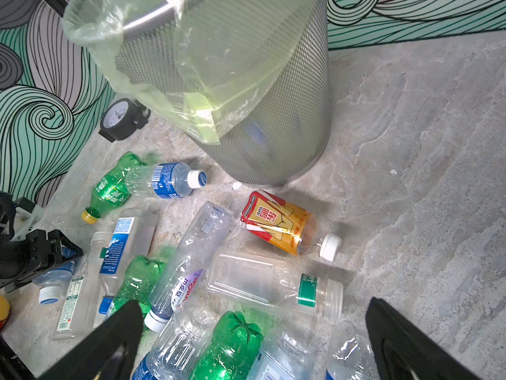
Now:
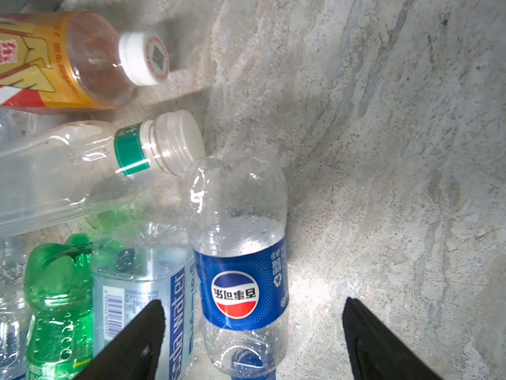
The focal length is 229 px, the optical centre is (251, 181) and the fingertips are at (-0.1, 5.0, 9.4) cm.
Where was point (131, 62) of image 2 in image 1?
[327, 248]
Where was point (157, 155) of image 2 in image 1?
[321, 301]
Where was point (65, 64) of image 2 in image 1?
[296, 236]
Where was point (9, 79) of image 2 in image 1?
[263, 226]
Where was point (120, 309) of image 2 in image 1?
out of view
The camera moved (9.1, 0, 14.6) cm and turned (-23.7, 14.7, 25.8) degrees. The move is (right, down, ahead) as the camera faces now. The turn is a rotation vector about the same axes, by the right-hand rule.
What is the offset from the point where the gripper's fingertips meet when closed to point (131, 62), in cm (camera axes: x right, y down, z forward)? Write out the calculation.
Match in image 1: (327, 248)
Lens distortion: small
Corrected for the turn = (327, 248) rotated by (23.7, -14.7, -25.8) degrees = (266, 128)
Shift in x = 266 - 131 = 135 px
Pixels from centre = 266 - 251 = 15 px
Depth = (focal length * move right - pixels from centre * move ahead) / shift = (229 * 9.1 - 15 * 14.6) / 135 = (2083.9 - 219) / 135 = 1864.9 / 135 = 13.8 cm
Right of the camera ~ -7.3 cm
Down from the camera ~ -6.8 cm
Offset = (right, down, depth) - fingertips = (-7.3, -6.8, 13.8) - (-0.1, 5.0, 9.4) = (-7.2, -11.8, 4.4) cm
If I closed now, would that point be between the fingertips? no
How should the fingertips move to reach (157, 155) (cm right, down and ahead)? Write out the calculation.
Match in image 1: (321, 301)
Lens distortion: small
Corrected for the turn = (321, 301) rotated by (23.7, -14.7, -25.8) degrees = (277, 173)
Shift in x = 277 - 157 = 120 px
Pixels from centre = 277 - 251 = 26 px
Depth = (focal length * move right - pixels from centre * move ahead) / shift = (229 * 9.1 - 26 * 14.6) / 120 = (2083.9 - 379.6) / 120 = 1704.3 / 120 = 14.2 cm
Right of the camera = (x - centre x) * depth / focal length = (157 - 251) * 14.2 / 229 = -5.8 cm
Down from the camera = (y - centre y) * depth / focal length = (155 - 181) * 14.2 / 229 = -1.6 cm
Offset = (right, down, depth) - fingertips = (-5.8, -1.6, 14.2) - (-0.1, 5.0, 9.4) = (-5.7, -6.6, 4.8) cm
If I closed now, would that point be between the fingertips? no
